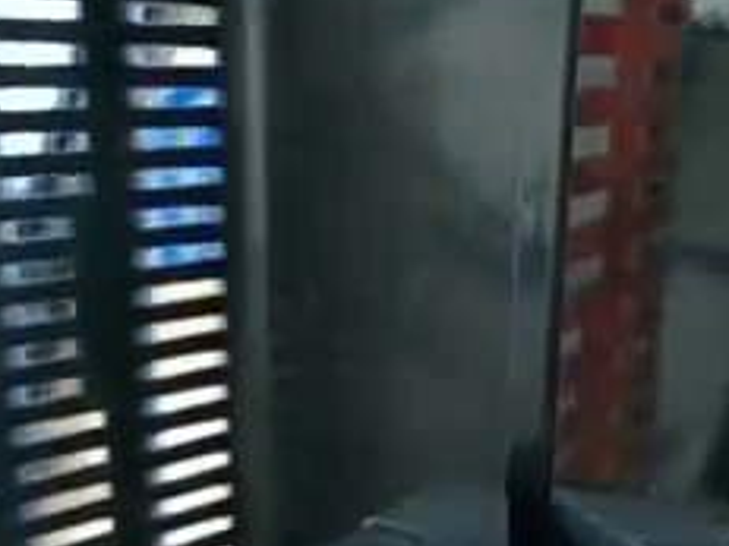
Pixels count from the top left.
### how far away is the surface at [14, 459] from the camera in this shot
approx. 19.0cm

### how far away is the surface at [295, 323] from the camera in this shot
approx. 21.9cm

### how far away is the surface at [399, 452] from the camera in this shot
approx. 21.1cm

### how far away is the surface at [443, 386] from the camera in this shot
approx. 20.4cm

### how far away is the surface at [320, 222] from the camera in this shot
approx. 21.4cm

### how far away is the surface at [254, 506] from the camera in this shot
approx. 22.7cm

